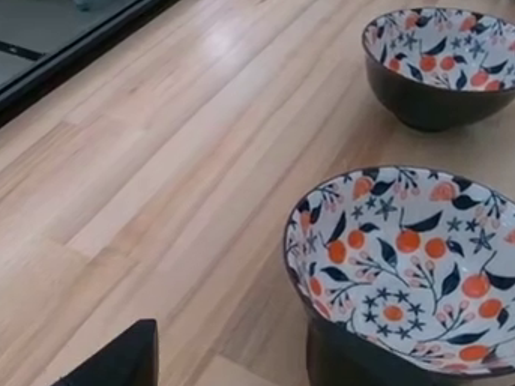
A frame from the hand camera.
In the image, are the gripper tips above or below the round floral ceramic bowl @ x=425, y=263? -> below
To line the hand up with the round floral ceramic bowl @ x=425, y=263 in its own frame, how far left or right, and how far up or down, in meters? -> 0.115 right / 0.035 down
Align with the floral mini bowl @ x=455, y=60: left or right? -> right
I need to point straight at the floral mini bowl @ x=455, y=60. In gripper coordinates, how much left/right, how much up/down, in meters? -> 0.195 right / 0.073 up
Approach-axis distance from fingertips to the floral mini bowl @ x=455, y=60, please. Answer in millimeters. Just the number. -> 312
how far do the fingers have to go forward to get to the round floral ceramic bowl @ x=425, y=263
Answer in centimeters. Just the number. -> 14.7
